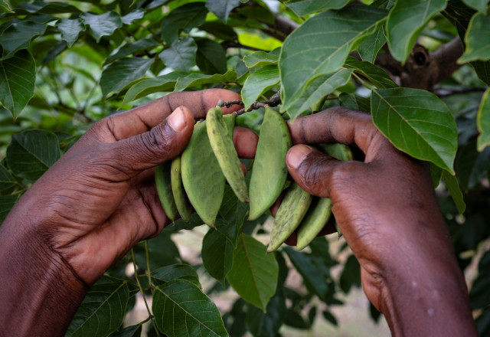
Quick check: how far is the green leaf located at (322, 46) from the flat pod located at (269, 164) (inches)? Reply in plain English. approx 3.9 inches
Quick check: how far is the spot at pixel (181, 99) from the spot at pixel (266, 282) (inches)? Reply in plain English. approx 7.7 inches
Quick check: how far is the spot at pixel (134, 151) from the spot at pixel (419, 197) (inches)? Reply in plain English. approx 7.7 inches
